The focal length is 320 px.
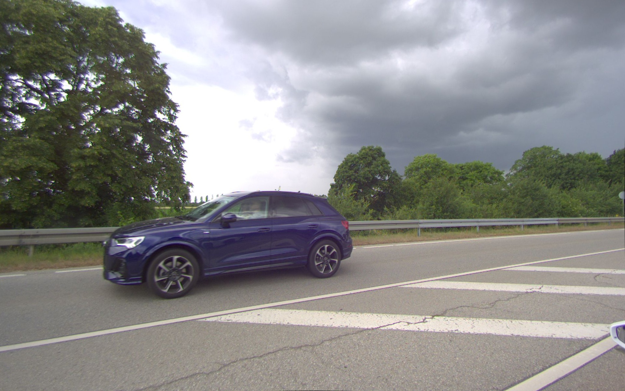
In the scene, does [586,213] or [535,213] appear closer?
[535,213]

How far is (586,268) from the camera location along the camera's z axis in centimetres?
720

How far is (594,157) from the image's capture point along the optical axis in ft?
187

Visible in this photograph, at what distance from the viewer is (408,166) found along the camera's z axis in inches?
1946

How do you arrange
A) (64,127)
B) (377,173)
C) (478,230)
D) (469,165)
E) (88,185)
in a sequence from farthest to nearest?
(469,165), (377,173), (478,230), (64,127), (88,185)

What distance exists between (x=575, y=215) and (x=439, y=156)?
1120 inches

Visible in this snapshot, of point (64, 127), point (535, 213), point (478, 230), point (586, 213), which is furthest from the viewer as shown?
point (586, 213)

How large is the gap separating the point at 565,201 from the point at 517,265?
67.3 feet

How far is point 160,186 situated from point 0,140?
4524 mm

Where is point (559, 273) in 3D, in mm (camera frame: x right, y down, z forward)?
(5045, 1505, 6622)

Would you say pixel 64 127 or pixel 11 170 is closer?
pixel 11 170

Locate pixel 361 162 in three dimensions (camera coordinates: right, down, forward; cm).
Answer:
(576, -419, 3972)

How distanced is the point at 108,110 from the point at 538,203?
24.5 m

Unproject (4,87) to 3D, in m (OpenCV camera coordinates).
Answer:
(-9.93, -3.40, 10.26)

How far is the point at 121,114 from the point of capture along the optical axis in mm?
12486

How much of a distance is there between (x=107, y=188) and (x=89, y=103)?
322 centimetres

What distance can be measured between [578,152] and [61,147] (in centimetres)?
7616

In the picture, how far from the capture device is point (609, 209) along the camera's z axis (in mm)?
26760

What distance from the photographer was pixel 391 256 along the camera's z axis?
26.9 ft

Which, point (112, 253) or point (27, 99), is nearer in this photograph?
point (112, 253)

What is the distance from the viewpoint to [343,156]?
1610 inches

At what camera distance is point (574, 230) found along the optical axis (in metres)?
16.9

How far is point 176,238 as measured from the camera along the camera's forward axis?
5.25 meters
